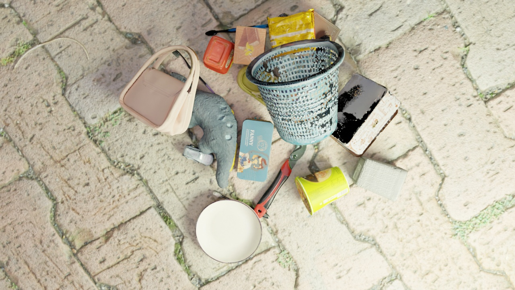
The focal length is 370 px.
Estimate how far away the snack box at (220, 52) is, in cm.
99.9
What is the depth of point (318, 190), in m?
0.959
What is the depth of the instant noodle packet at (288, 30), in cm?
95.3
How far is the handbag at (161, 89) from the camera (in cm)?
97.9
